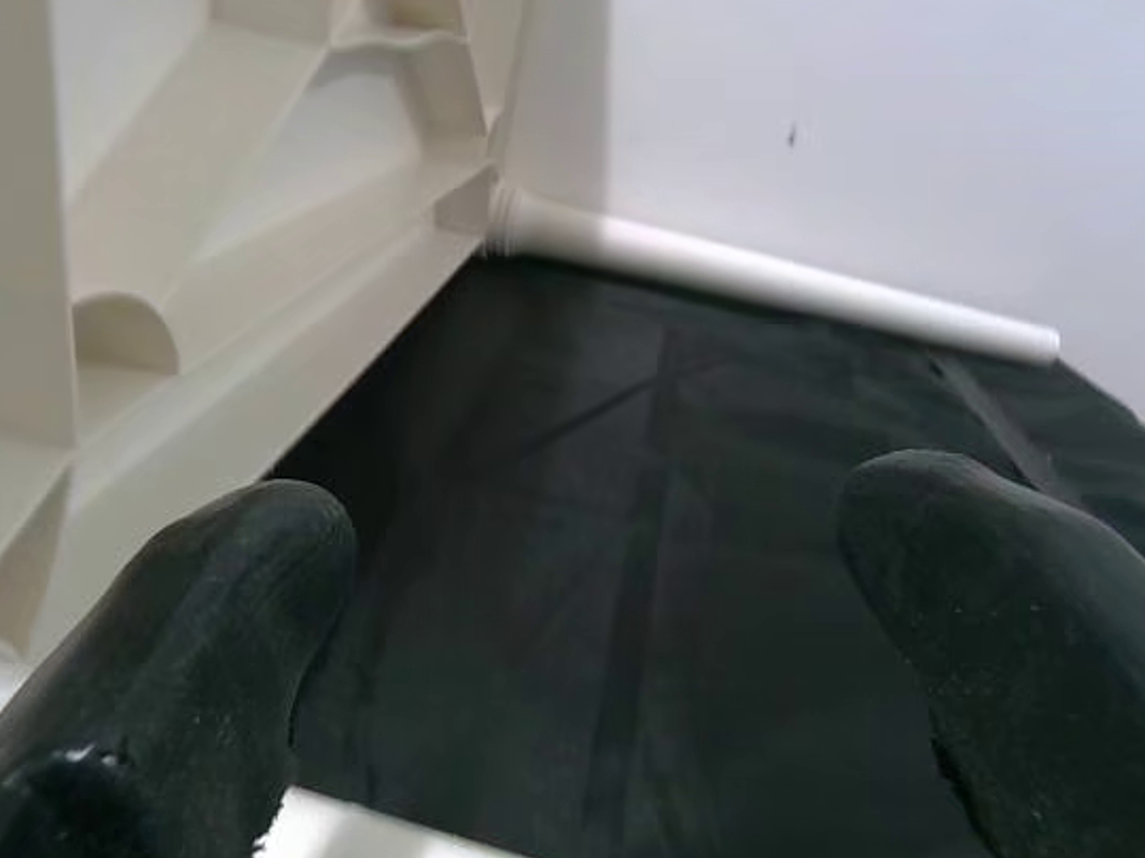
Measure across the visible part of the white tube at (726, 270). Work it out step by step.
True size ≈ 41.8 cm
Edge pixels: (492, 218), (1059, 344)
Size in the image = √((1059 - 492)² + (344 - 218)²) = 581 px
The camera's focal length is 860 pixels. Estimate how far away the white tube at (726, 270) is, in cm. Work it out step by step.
Depth = focal length · true size / size in the image = 860 · 41.8 / 581 = 61.9 cm
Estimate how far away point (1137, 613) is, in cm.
6.1
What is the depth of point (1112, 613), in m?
0.062
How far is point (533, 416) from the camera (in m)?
0.424
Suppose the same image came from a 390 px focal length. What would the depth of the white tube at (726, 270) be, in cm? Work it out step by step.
Depth = focal length · true size / size in the image = 390 · 41.8 / 581 = 28.1 cm
